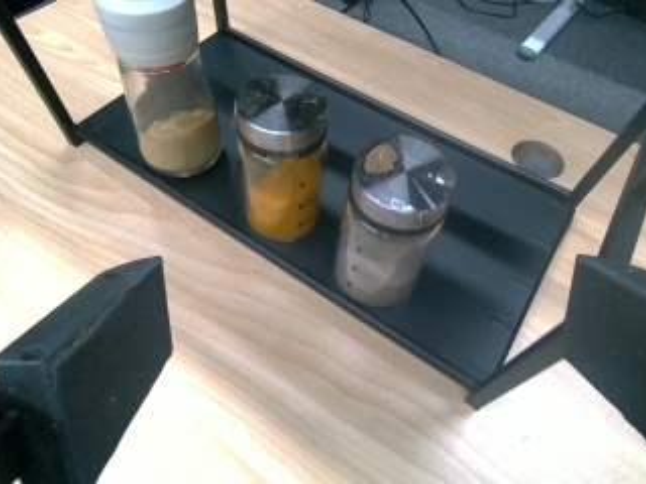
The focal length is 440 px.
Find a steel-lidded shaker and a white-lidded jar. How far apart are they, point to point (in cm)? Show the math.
Steel-lidded shaker: pixel (404, 176), depth: about 23.3 cm
White-lidded jar: pixel (148, 25), depth: about 25.8 cm
Offset in the image plane: about 17.4 cm
Depth offset = 25.8 - 23.3 = 2.5 cm
Total distance = sqrt(offset in the image plane^2 + depth offset^2) = sqrt(17.4^2 + 2.5^2) = 17.6 cm
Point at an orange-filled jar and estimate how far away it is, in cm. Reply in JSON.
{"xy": [279, 105], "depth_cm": 25.6}
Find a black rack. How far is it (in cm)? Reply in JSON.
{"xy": [455, 323], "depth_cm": 30.7}
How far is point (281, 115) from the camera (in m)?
0.252
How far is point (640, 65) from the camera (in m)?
1.945
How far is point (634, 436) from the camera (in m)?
0.278
